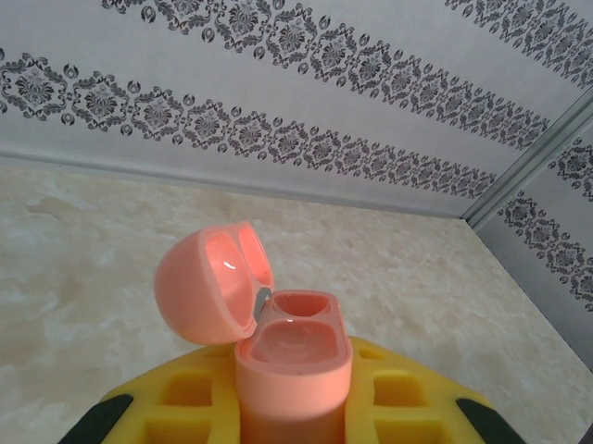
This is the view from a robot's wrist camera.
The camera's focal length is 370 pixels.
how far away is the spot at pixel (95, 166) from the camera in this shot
440 mm.
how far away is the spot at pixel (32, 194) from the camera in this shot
360 mm.
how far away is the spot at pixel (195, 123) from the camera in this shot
448 mm.
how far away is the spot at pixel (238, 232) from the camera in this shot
92 mm.
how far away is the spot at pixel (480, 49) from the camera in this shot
505 mm.
